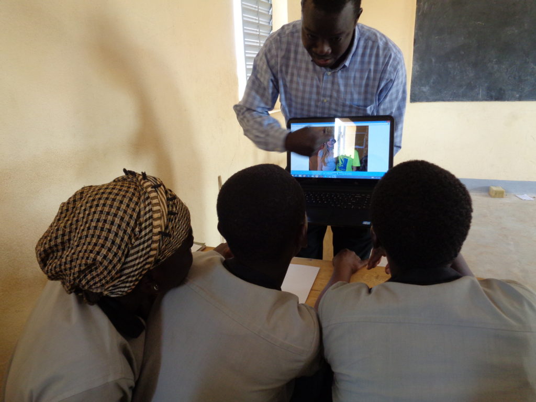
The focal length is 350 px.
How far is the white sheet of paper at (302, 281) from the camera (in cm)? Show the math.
Endpoints: (314, 266), (299, 303)
Physical span ≈ 12.0 cm
Span in the image = √((314 - 299)² + (303 - 266)²) = 40 px
Depth = focal length × physical span / span in the image = 350 × 12.0 / 40 = 105.0 cm
